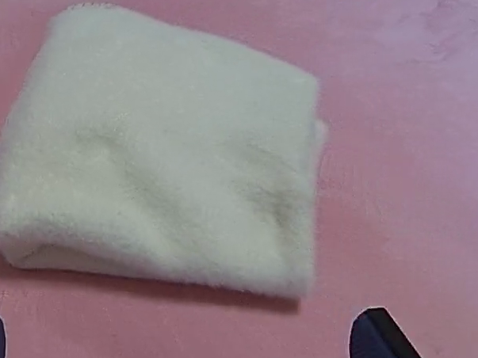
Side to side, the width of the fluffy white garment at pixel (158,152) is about 27.0 centimeters.
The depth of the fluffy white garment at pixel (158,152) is 40.1 centimeters.
